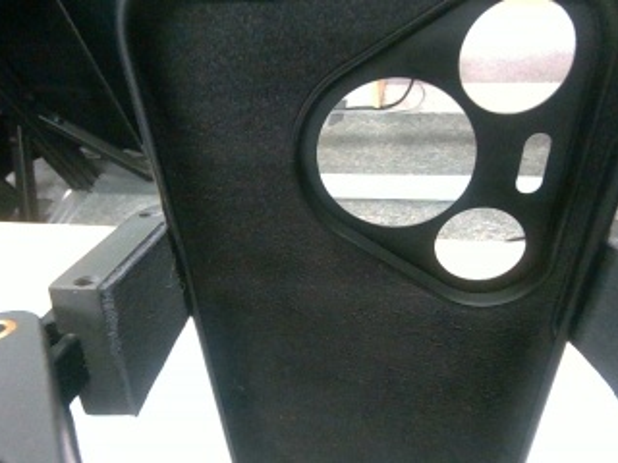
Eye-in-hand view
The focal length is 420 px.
For the spot at pixel (348, 276) versus the spot at pixel (72, 124), closer to the camera is the spot at pixel (348, 276).
Straight-line distance, the spot at pixel (348, 276) to the spot at pixel (414, 141): 4ft.
The z-distance from the camera to the spot at pixel (29, 99) is 4ft.
